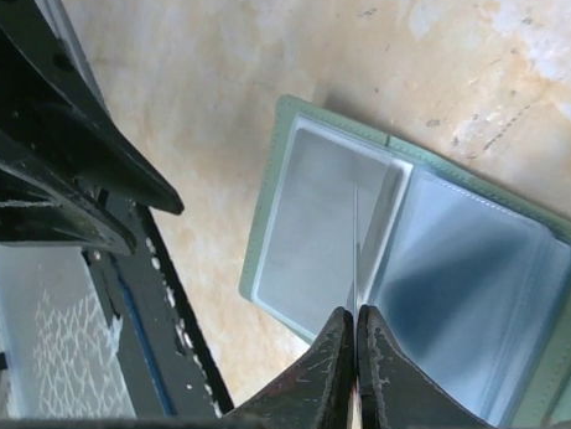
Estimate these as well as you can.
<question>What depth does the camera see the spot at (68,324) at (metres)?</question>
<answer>About 0.585 m</answer>
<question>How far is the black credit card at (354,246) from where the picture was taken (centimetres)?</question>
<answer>About 22.2 cm</answer>
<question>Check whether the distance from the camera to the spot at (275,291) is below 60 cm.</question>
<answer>Yes</answer>
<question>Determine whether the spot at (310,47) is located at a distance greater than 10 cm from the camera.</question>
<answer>Yes</answer>
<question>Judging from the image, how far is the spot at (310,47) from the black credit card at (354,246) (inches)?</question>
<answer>About 4.0 in</answer>
